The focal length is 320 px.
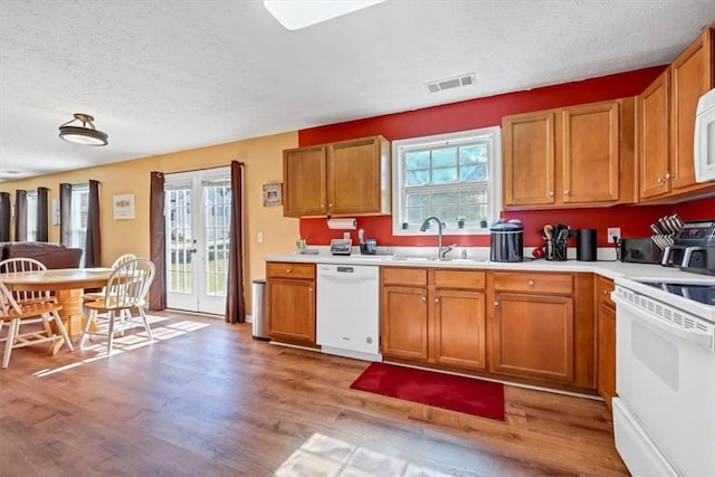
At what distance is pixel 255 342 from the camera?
3.43 meters

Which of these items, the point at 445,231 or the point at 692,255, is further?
the point at 445,231

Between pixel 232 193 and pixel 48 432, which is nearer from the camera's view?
pixel 48 432

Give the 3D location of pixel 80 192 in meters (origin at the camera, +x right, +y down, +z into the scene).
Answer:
(-5.38, -0.89, 6.16)

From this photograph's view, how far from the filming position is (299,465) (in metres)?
1.58

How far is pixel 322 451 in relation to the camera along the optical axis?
66.0 inches

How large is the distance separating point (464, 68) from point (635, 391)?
232cm

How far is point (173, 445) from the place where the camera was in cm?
173

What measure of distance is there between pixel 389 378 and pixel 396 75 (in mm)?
2444

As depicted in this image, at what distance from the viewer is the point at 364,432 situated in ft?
6.02

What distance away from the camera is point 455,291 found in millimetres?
2518

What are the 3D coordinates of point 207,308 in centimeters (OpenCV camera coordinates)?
(-220, 103, 464)

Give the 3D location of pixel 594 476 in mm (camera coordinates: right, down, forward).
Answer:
(1118, 1120, 1490)

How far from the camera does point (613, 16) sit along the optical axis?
188 centimetres

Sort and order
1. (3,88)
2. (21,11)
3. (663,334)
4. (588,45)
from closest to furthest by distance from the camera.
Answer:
(663,334) < (21,11) < (588,45) < (3,88)

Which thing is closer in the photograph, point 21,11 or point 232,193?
point 21,11

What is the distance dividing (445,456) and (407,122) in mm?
2882

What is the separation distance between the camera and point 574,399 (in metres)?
2.20

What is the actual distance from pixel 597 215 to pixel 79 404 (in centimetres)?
412

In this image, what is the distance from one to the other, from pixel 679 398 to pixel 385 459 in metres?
1.24

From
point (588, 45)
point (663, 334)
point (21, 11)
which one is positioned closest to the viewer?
point (663, 334)

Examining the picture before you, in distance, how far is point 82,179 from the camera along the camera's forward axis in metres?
6.02

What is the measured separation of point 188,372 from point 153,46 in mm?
2483
